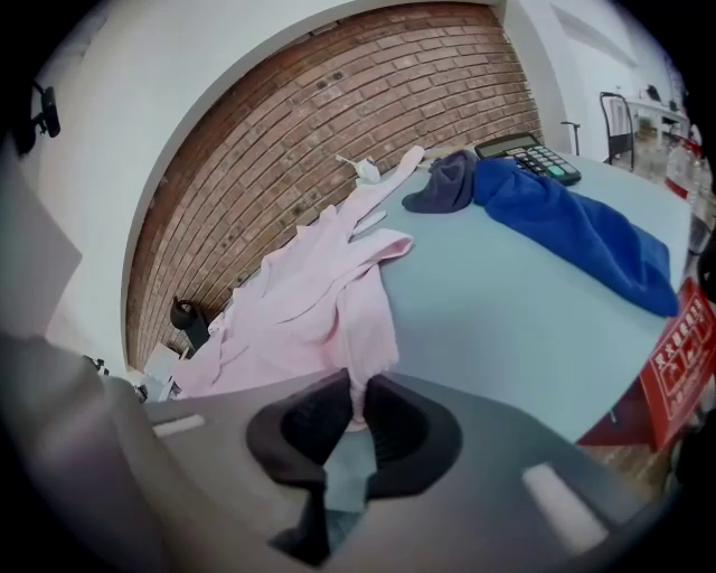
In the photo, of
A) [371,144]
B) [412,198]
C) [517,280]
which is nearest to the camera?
[517,280]

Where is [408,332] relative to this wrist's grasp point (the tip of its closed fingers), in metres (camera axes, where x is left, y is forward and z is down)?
(-0.047, 0.025, -0.015)

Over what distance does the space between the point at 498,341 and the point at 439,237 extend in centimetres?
13.7

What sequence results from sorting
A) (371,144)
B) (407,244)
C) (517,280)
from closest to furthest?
(517,280), (407,244), (371,144)

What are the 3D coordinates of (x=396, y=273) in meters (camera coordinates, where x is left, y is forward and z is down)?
(-0.041, 0.184, -0.014)

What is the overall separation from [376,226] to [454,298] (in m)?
0.190

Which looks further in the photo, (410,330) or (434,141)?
(434,141)

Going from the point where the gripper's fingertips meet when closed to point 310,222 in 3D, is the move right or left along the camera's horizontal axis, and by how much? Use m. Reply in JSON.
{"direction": "left", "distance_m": 0.214}

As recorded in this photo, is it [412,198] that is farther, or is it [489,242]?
[412,198]

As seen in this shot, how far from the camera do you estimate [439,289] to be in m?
0.143

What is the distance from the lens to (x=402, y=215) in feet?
0.900

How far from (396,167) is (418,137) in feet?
0.571

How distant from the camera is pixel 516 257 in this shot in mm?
114

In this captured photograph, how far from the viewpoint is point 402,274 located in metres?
0.180

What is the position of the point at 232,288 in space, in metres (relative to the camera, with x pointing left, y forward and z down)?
(0.734, 0.833, 0.012)

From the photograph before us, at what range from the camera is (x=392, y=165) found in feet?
2.006

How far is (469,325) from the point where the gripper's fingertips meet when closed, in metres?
0.089

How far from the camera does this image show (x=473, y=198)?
18.3cm

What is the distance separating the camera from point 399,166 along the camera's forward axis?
0.484 metres

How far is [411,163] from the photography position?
1.488ft

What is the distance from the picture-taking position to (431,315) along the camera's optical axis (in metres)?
0.131

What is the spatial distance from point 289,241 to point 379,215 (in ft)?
1.927

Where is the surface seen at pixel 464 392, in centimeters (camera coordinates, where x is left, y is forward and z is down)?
(-6.5, 8.4, 6.6)

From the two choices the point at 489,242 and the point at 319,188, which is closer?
the point at 489,242

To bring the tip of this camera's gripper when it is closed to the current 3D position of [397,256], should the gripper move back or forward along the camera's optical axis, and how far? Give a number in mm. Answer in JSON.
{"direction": "forward", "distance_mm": 88}

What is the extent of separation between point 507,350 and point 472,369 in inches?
0.99

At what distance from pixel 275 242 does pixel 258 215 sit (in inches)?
5.69
